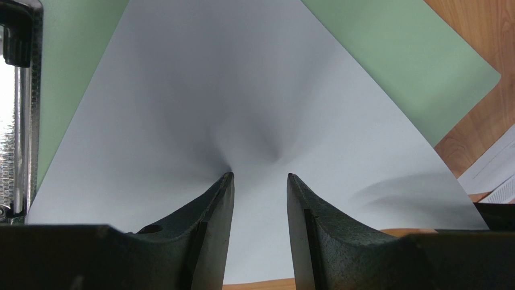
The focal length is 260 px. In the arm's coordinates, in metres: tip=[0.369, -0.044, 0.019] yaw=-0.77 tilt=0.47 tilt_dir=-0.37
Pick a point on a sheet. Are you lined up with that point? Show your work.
Sheet: pixel (229, 90)
Where the gripper would land: (252, 169)
Gap right in the picture ≈ -0.011 m
Gap up in the picture ≈ 0.055 m
Picture right, in the arm's axes = (cos(yaw), sin(yaw)) = (cos(-0.77), sin(-0.77)) = (0.718, -0.696)
Picture up, in the arm's axes = (-sin(yaw), cos(yaw)) = (0.696, 0.718)
Move = gap right · picture right + gap up · picture up = -0.011 · (0.718, -0.696) + 0.055 · (0.696, 0.718) = (0.030, 0.047) m
Goal = tip + move = (0.369, -0.044) + (0.030, 0.047) = (0.399, 0.003) m
Length of the move = √(0.030² + 0.047²) = 0.056 m
Lined up (within 0.02 m)? 0.056 ≥ 0.02, so no
